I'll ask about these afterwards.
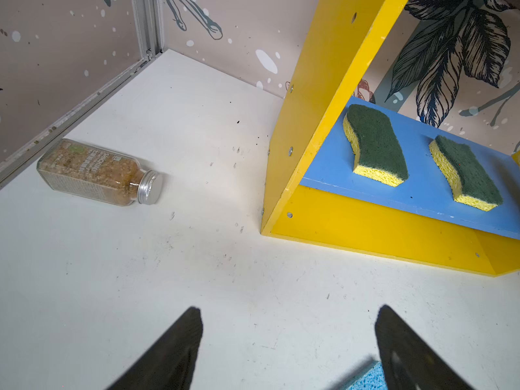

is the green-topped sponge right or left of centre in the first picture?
right
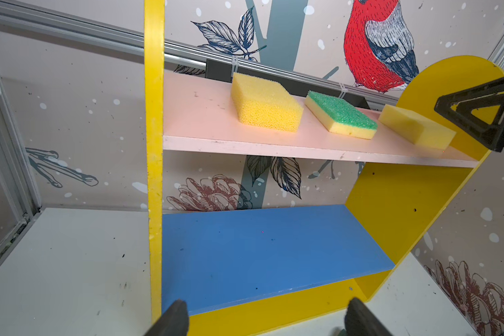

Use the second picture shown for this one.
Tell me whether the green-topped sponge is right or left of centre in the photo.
right
